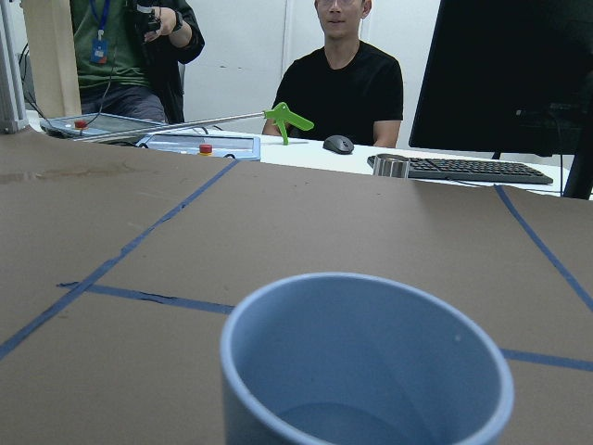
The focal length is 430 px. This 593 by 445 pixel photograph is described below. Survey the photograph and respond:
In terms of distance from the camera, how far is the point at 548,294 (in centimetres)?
36.6

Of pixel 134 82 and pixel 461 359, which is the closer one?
pixel 461 359

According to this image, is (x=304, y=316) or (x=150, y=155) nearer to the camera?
(x=304, y=316)

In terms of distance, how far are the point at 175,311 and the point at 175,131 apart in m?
0.961

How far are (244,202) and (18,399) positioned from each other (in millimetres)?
328

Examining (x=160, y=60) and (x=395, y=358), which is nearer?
(x=395, y=358)

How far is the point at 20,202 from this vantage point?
0.463m

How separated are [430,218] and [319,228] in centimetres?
14.8

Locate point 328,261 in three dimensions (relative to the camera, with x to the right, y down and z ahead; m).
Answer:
(0.028, 0.037, 0.390)

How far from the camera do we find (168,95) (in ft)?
5.728

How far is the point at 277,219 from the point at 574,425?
0.320 meters

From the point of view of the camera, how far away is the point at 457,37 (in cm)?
64.6

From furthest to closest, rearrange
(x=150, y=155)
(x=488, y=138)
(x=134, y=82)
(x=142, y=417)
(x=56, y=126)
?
(x=134, y=82)
(x=56, y=126)
(x=488, y=138)
(x=150, y=155)
(x=142, y=417)

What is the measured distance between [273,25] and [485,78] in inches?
78.78

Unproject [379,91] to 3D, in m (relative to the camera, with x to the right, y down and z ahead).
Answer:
(0.289, -0.458, 1.513)

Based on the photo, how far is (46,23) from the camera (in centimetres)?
127.0

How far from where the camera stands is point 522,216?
54.6cm

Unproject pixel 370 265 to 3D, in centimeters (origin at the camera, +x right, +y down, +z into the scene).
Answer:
(6.6, 4.1, 39.0)

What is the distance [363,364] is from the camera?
6.20 inches

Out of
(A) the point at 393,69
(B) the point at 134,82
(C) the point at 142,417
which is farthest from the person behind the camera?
(B) the point at 134,82

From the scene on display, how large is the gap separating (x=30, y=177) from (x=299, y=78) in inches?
47.66

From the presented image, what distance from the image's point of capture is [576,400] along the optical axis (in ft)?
0.820

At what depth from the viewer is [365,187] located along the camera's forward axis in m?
0.610
